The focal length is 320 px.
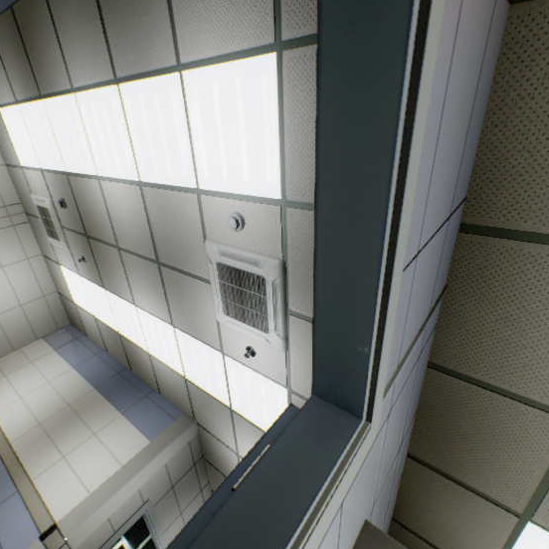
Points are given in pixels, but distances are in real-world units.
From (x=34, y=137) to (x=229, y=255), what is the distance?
4.33 meters

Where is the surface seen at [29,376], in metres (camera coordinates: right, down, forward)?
(-5.19, 2.16, 6.48)

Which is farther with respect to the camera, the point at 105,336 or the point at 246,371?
the point at 105,336

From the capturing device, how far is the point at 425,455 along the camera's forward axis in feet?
8.60

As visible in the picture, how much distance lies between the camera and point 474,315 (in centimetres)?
197

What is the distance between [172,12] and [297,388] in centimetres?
346

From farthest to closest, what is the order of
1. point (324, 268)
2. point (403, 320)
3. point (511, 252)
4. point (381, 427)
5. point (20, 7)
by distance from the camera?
point (20, 7) > point (511, 252) > point (381, 427) > point (403, 320) > point (324, 268)

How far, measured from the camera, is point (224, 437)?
4.92m

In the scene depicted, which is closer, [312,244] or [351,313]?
[351,313]

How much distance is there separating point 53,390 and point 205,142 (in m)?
6.14

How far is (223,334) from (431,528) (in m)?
2.70

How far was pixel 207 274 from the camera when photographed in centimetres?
348

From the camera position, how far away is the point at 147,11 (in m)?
2.55

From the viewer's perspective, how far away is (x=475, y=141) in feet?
5.12

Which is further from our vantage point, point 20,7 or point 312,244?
point 20,7

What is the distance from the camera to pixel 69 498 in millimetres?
4319

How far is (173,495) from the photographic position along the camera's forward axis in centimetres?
541

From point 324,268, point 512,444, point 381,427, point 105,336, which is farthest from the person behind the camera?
point 105,336

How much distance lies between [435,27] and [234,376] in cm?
387

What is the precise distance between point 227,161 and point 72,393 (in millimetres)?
5894

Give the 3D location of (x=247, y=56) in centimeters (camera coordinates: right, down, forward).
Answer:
(-19, -151, 220)

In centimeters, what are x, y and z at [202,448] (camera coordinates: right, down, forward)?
(-132, 315, 570)

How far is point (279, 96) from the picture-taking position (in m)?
2.17
